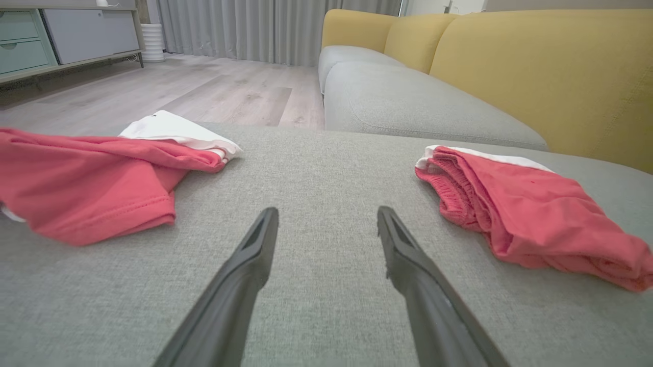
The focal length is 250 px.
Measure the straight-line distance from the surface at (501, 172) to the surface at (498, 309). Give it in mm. It's about 135mm.
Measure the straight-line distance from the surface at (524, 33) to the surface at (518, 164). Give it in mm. It's about 895mm.
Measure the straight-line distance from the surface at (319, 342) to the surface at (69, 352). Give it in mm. It's about 132mm.
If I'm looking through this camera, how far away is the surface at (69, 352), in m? Close to 0.122m.
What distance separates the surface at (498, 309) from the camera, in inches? 6.5in or so.
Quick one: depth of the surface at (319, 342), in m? Roughly 0.140m from the viewpoint.
